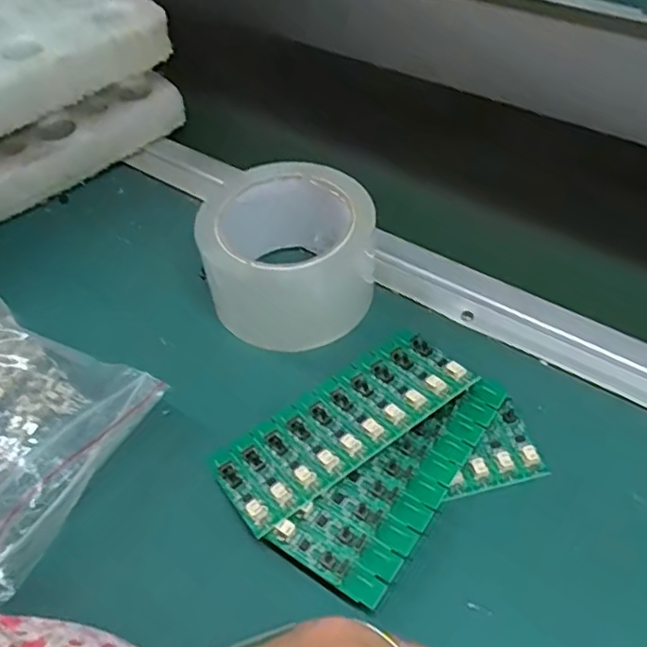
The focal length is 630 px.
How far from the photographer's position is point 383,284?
0.408m

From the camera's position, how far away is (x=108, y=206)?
19.74 inches

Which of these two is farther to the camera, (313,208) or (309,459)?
(313,208)

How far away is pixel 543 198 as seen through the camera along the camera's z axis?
1.552 feet

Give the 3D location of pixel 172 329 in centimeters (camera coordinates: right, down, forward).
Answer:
(-12.7, 0.5, 52.9)

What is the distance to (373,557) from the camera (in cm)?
28.4

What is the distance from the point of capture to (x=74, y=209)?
0.497 metres

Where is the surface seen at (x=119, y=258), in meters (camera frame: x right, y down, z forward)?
(-0.162, -0.051, 0.500)

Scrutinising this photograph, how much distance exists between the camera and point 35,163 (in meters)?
0.479

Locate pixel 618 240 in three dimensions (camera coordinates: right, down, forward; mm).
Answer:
(228, -65, 487)

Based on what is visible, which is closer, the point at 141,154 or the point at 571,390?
the point at 571,390

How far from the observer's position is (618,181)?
0.480m

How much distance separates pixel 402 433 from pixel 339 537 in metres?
0.060

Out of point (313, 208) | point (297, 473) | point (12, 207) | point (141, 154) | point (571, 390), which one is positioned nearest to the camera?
point (297, 473)

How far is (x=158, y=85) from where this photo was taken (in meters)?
0.527

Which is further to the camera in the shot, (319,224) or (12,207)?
(12,207)

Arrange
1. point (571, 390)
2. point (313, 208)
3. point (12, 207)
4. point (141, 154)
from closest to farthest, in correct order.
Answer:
point (571, 390), point (313, 208), point (12, 207), point (141, 154)

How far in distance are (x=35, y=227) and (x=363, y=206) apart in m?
0.266

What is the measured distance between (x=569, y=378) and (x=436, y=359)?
8.1 cm

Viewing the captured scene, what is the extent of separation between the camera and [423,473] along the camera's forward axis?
31.2 centimetres

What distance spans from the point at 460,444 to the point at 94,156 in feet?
1.203

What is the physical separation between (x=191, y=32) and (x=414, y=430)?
368 millimetres

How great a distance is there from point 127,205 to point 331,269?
0.211 m
